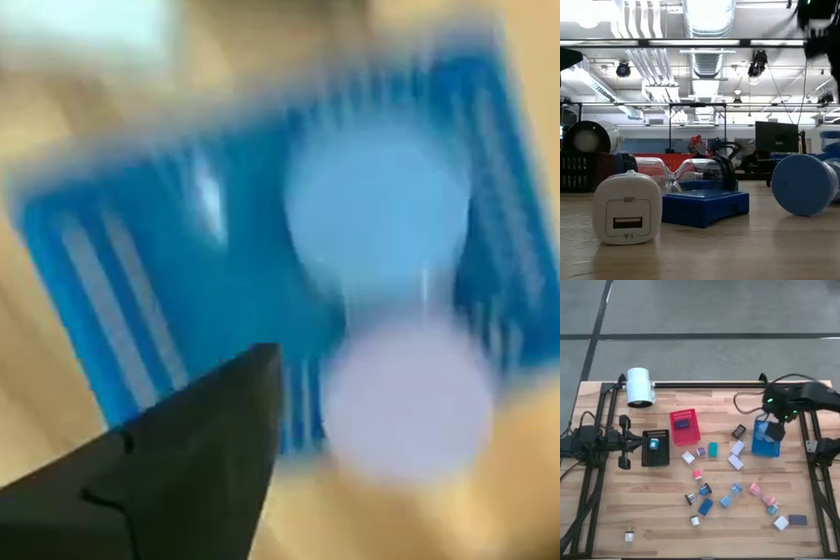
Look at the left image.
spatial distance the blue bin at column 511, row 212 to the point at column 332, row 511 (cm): 15
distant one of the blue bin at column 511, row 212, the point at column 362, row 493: point at column 362, row 493
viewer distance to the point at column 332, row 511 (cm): 28
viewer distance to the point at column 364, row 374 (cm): 17
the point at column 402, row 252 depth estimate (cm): 16
